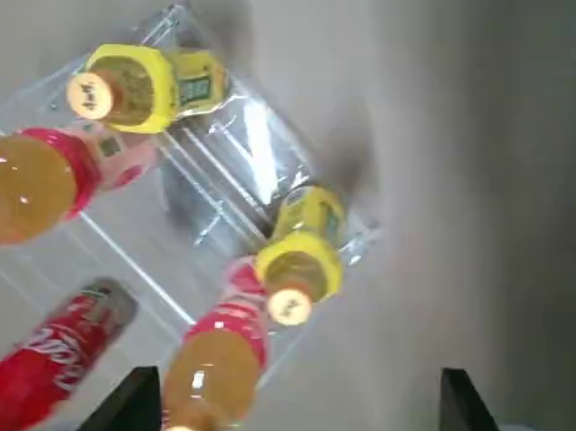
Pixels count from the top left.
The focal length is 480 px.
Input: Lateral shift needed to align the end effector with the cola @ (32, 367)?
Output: 18.3 centimeters left
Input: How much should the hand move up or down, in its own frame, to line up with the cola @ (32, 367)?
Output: 6.1 centimeters down
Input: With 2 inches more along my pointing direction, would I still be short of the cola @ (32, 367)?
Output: yes
